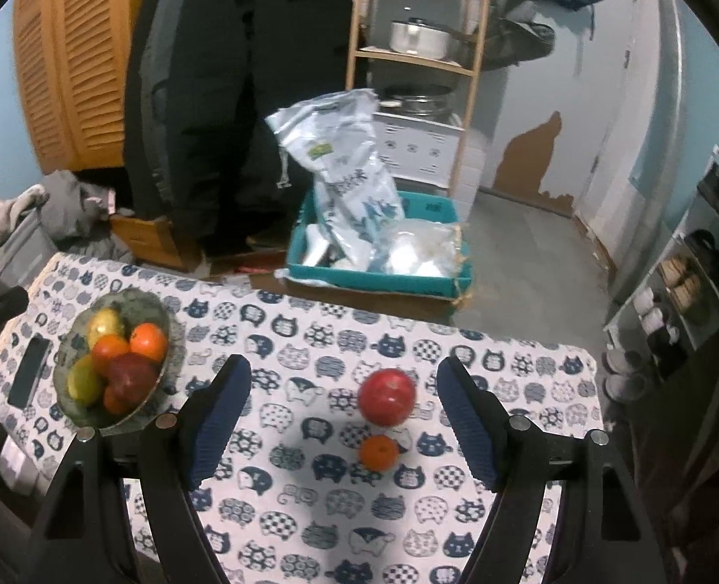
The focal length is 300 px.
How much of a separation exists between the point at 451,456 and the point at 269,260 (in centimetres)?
71.0

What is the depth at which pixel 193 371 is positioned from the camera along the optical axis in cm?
35.1

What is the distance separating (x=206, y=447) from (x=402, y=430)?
0.331 meters

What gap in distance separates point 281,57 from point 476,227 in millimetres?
1103

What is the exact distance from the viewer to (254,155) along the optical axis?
58.3 cm

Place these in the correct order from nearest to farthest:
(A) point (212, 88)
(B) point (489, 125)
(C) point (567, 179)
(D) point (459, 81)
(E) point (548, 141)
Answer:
(A) point (212, 88), (D) point (459, 81), (B) point (489, 125), (E) point (548, 141), (C) point (567, 179)

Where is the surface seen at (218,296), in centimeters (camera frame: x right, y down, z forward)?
(-22.1, 0.8, 44.1)

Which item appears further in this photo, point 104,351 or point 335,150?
point 335,150

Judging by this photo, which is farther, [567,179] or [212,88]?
[567,179]

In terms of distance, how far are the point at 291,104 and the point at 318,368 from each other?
483mm

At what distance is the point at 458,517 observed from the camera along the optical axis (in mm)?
276

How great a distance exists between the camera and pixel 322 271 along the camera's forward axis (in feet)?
1.768

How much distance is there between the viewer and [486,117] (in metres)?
0.843

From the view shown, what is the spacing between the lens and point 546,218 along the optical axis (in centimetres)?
144.7

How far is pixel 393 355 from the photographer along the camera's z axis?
413 millimetres

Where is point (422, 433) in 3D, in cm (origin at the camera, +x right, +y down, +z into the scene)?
(8.2, 18.1, 35.5)

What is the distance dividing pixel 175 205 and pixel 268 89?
31.4 centimetres

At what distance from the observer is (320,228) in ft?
2.100

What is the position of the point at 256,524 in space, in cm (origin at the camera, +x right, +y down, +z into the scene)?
(-10.9, 25.8, 24.9)

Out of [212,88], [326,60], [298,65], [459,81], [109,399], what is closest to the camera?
[109,399]

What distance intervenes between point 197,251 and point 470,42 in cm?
106.0

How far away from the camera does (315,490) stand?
293mm

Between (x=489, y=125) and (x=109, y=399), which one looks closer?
(x=109, y=399)
